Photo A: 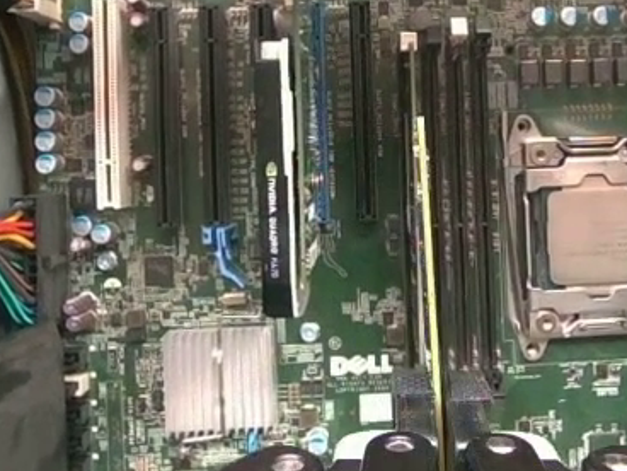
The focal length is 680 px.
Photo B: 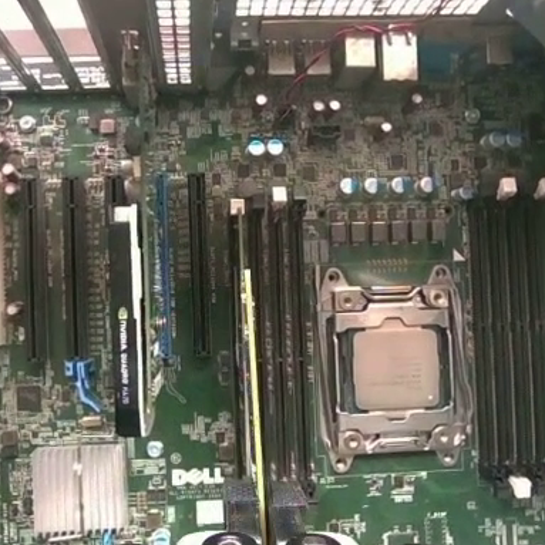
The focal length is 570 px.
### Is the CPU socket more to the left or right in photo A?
right

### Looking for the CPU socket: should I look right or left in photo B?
right

